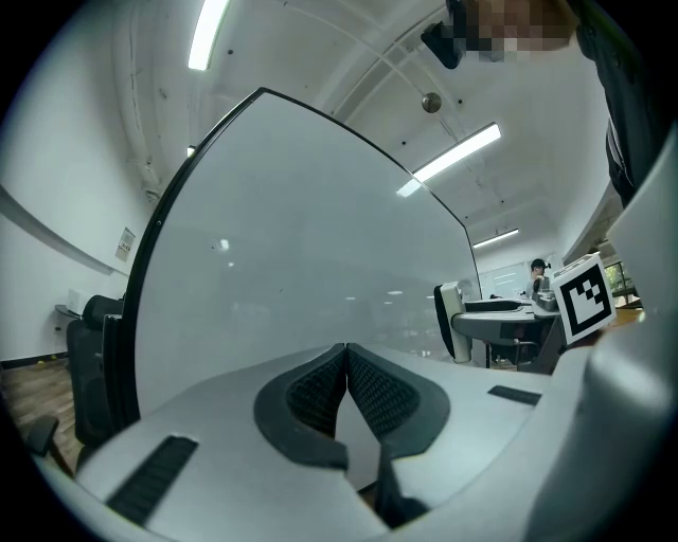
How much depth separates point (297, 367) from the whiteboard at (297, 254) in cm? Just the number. 14.9
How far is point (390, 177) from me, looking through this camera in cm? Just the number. 46.5
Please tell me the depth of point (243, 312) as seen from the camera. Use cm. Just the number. 16.6
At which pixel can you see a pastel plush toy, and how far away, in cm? pastel plush toy not visible
